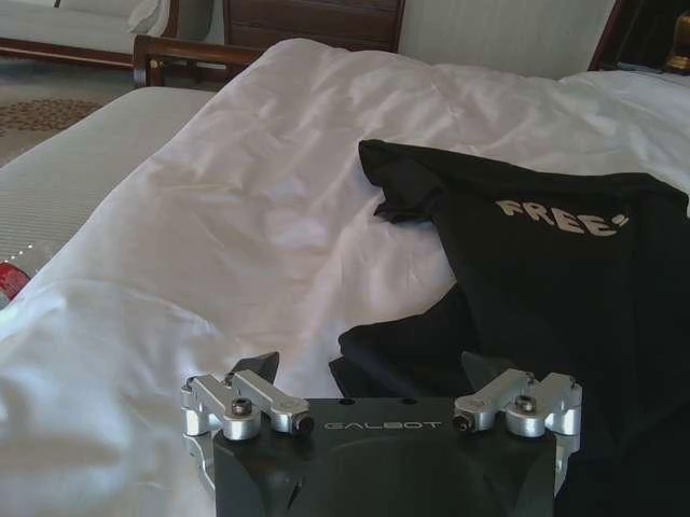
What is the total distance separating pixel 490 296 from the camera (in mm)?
375

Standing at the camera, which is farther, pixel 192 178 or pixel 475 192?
pixel 475 192

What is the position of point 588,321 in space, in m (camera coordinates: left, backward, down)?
(-0.209, -0.367, 0.050)

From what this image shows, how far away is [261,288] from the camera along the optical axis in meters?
0.377

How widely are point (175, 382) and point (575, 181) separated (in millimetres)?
587

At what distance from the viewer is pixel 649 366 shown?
1.143 ft

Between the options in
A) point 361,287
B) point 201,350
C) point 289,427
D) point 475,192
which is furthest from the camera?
point 475,192

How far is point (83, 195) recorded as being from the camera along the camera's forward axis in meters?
0.825

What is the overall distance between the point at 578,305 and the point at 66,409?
1.301 ft

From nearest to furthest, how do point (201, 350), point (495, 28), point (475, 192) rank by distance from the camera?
point (201, 350) < point (475, 192) < point (495, 28)

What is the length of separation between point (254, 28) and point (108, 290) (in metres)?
2.936

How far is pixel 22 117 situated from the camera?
228.8 centimetres

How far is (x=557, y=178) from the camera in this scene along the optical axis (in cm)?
61.9

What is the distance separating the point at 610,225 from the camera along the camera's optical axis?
551 mm

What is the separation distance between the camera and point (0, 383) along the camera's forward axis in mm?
240

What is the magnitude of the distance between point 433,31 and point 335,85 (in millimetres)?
2660

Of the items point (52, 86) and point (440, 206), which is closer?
point (440, 206)

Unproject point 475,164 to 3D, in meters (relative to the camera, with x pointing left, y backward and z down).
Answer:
(-0.185, -0.611, -0.144)

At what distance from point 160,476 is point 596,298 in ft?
1.242

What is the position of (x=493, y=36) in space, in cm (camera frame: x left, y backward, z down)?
(-111.3, -321.8, -174.3)

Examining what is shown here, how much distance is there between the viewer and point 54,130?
2191 millimetres

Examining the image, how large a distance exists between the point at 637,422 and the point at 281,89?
840 millimetres

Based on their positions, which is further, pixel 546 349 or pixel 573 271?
pixel 573 271
